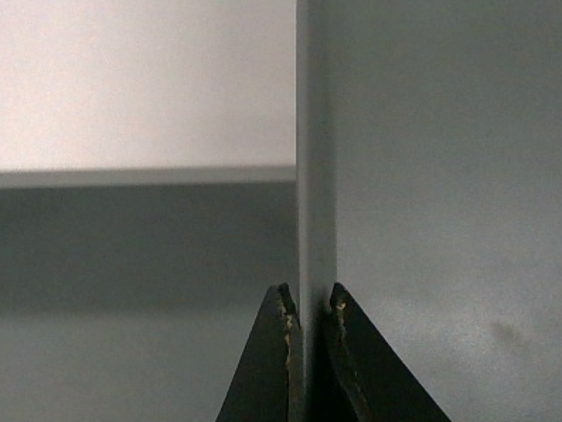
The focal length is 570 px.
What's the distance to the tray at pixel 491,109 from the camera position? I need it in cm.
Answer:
12.1 cm, roughly.
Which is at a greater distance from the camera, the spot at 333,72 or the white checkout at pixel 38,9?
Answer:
It would be the white checkout at pixel 38,9.
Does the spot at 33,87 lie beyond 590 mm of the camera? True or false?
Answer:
False.
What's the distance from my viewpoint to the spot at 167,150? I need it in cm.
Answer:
It's roughly 24.5 cm from the lens.
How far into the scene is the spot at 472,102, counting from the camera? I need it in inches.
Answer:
Its depth is about 4.7 in.
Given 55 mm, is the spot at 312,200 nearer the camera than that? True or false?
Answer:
False.
